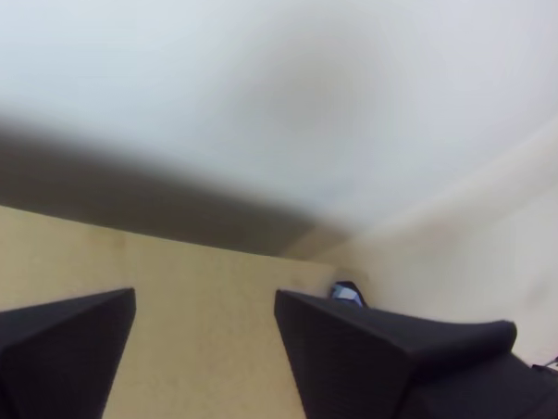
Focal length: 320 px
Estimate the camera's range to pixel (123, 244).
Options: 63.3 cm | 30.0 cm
30.0 cm
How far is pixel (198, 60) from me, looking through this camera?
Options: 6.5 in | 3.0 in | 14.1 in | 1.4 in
14.1 in
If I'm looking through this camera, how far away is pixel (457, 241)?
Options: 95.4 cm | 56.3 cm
95.4 cm
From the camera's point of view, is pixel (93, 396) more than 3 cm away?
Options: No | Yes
Yes
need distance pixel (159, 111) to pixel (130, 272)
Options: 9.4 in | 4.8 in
9.4 in
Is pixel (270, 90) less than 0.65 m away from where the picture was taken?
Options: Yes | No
Yes
